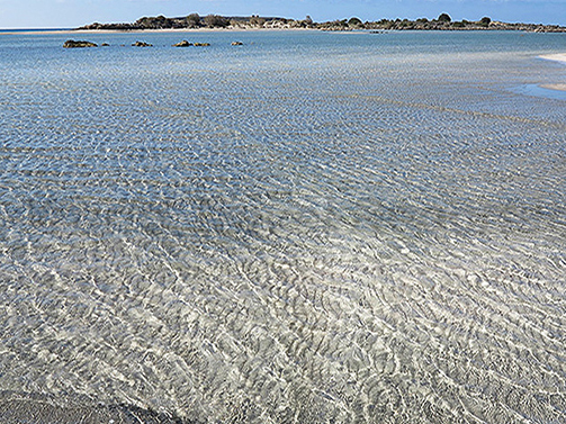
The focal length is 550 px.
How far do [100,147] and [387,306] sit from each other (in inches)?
368

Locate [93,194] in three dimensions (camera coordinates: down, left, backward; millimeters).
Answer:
(-320, 3369, -9796)

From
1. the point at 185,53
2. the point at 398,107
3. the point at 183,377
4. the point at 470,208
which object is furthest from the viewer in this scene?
the point at 185,53

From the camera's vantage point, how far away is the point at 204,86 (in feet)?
83.4

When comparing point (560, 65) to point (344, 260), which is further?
point (560, 65)

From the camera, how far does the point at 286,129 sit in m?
15.1

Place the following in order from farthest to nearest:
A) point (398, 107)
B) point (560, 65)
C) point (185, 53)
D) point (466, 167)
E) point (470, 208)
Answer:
1. point (185, 53)
2. point (560, 65)
3. point (398, 107)
4. point (466, 167)
5. point (470, 208)

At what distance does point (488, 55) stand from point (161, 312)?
48.5m

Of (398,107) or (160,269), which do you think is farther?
(398,107)

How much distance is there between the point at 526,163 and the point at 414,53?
4432 centimetres

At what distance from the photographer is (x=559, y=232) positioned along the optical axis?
8.00 m

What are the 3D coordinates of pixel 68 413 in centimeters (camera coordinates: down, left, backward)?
(166, 177, -451)

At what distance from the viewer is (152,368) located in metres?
5.10

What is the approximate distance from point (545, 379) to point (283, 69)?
31766 millimetres

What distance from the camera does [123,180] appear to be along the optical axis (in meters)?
10.5

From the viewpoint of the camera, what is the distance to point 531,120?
53.2 ft

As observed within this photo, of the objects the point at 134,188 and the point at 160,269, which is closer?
the point at 160,269

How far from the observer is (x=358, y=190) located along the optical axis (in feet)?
32.4

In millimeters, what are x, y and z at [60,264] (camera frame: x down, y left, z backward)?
(685, 2885, -7114)

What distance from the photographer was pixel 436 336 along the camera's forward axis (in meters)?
5.53

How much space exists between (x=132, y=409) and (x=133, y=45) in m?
77.9

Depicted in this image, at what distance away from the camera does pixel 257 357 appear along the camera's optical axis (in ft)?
17.2

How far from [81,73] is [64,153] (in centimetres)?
2192
